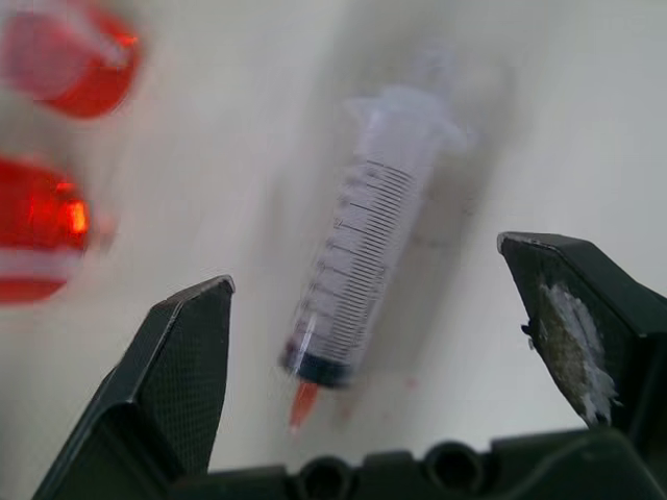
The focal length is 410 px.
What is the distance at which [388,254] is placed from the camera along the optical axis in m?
0.161

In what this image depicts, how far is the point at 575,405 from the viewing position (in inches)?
2.86

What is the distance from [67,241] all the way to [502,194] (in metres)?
0.211

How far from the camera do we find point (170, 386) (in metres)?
0.067

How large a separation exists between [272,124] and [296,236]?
0.186 ft

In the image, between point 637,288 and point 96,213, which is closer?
point 637,288

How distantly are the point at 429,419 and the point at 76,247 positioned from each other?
0.192 metres

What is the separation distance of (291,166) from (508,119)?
0.318 feet

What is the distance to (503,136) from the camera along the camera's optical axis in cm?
17.2

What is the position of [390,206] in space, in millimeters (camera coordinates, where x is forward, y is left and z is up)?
(158, -24, 16)

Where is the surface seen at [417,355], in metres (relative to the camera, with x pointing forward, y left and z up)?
(0.170, -0.037, -0.044)

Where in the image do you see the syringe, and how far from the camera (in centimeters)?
(359, 271), 15.7 centimeters

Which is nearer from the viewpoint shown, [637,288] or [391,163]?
[637,288]

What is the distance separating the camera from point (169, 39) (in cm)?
21.2

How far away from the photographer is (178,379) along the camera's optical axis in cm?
7.0

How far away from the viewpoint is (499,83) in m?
0.176

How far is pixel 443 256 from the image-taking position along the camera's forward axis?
6.74 inches
